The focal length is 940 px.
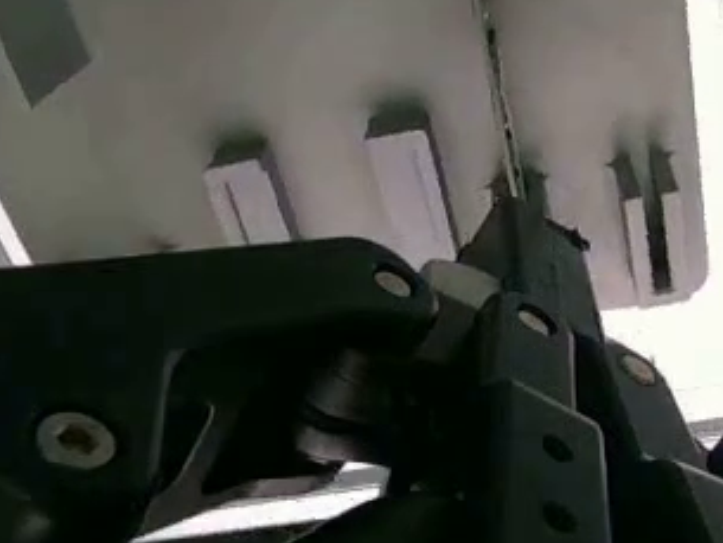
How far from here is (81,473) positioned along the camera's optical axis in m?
0.072

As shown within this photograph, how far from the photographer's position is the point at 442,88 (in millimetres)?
260

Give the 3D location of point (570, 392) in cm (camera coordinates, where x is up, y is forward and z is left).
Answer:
(-1.4, 10.9, -2.5)

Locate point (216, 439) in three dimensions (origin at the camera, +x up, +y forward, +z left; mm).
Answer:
(-18, 104, 16)

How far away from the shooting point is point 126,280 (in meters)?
0.095

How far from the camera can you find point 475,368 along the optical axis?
0.109m

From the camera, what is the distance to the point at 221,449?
0.105 metres

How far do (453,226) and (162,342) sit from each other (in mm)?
193

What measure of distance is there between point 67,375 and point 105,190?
219 mm

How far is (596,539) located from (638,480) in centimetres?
2.3

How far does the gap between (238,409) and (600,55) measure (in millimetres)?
180

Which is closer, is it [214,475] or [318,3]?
[214,475]

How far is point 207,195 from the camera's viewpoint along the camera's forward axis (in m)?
0.287

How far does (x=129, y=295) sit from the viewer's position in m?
0.093

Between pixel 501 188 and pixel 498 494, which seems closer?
pixel 498 494

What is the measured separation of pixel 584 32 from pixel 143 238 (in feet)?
0.479

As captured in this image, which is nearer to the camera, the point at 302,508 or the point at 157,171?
the point at 157,171

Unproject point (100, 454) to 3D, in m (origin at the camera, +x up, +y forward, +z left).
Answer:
(-0.014, 0.075, 0.020)

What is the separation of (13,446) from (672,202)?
0.205 metres

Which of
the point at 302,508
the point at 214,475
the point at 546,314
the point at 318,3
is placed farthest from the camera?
the point at 302,508

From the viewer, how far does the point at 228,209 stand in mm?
277

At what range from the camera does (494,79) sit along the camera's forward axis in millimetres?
257

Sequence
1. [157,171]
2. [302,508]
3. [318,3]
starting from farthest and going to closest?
[302,508], [157,171], [318,3]
